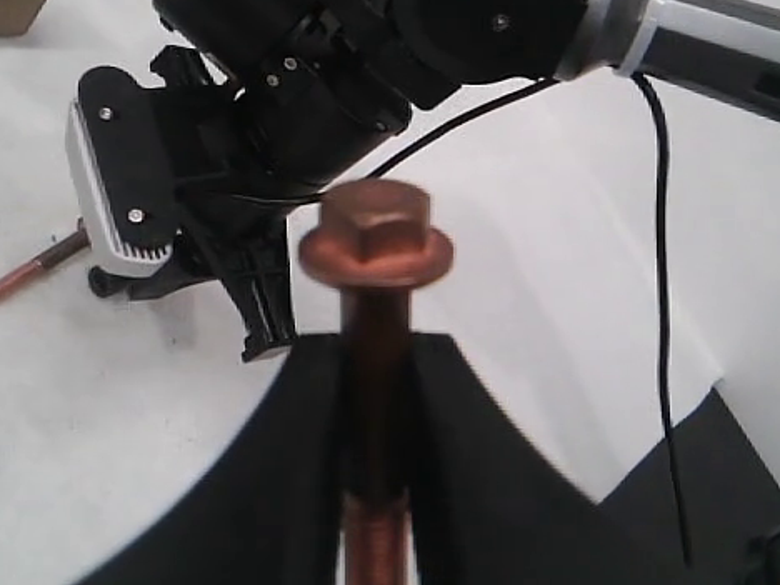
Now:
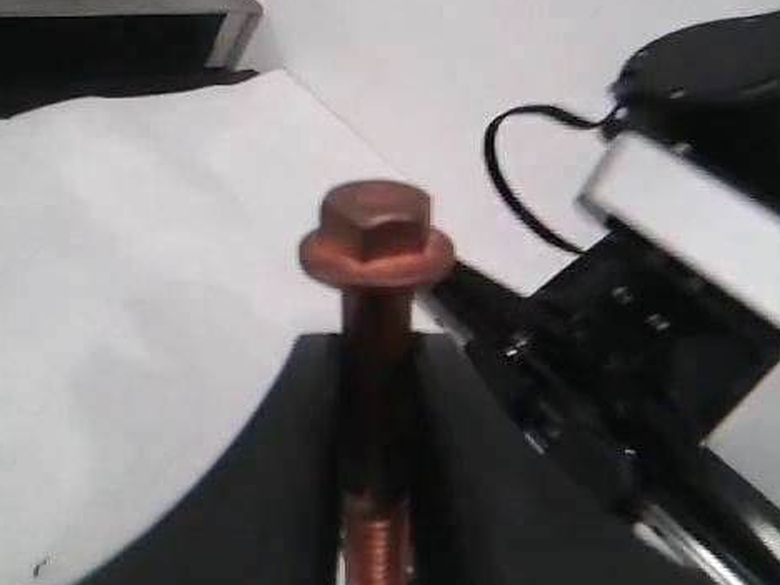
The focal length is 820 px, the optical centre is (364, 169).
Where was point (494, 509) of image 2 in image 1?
on the gripper
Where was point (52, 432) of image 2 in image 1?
hidden
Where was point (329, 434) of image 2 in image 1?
on the gripper
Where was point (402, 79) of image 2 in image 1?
out of view
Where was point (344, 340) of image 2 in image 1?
on the gripper
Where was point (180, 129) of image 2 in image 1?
out of view
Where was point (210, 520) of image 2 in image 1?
on the gripper
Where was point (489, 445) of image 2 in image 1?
on the gripper
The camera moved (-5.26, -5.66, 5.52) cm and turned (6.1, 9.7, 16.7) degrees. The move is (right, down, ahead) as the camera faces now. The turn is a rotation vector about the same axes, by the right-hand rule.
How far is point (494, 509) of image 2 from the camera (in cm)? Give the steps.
Same point in image 1: it moves with the camera, so can't triangulate
Estimated depth ≈ 7.3 cm
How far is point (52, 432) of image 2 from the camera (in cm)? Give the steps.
Same point in image 1: hidden, so can't triangulate
Estimated depth ≈ 41.2 cm
